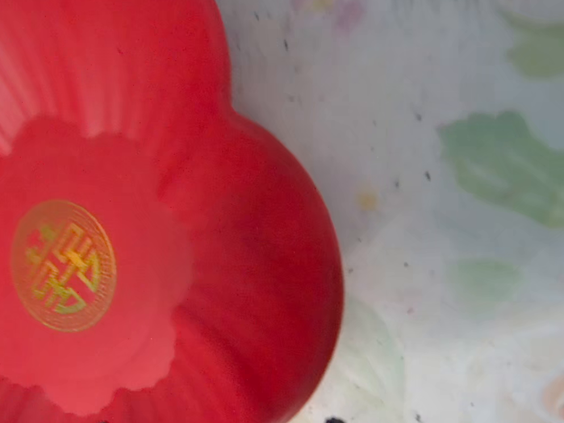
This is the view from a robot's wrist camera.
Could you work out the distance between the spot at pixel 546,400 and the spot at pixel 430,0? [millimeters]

The distance is about 136 mm.

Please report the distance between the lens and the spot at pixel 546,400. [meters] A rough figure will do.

0.15 m, roughly.

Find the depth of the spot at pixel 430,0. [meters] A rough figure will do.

I'd estimate 0.15 m.

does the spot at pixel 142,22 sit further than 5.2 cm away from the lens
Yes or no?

yes

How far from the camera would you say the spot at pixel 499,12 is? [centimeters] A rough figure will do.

Around 15 cm.

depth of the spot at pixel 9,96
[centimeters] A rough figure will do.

That's 16 cm.

